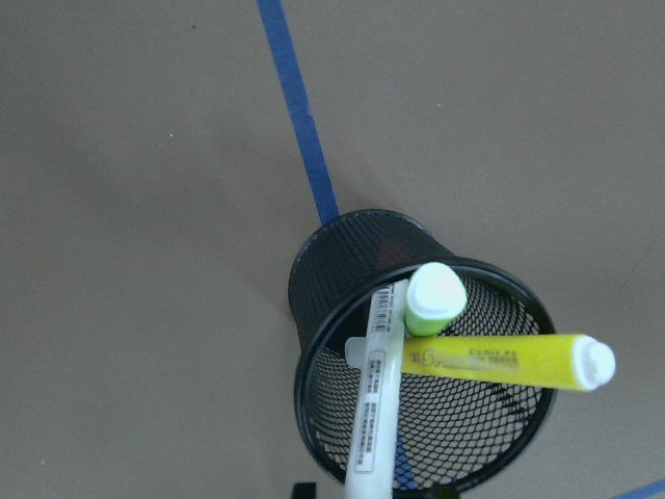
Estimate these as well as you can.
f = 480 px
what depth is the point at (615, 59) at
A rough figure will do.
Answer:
The depth of the point at (615, 59) is 23 cm.
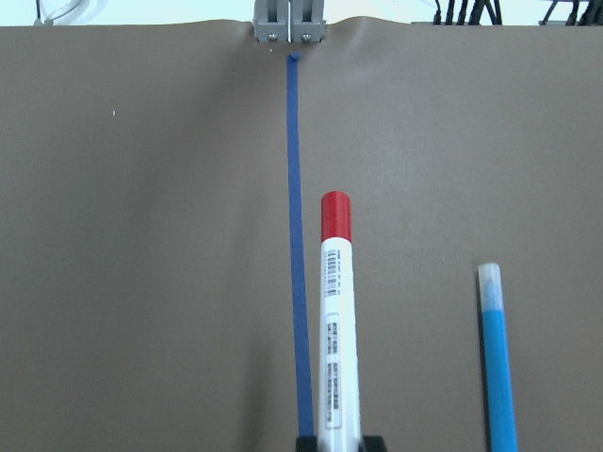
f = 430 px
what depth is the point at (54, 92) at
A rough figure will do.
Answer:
The depth of the point at (54, 92) is 41 cm.
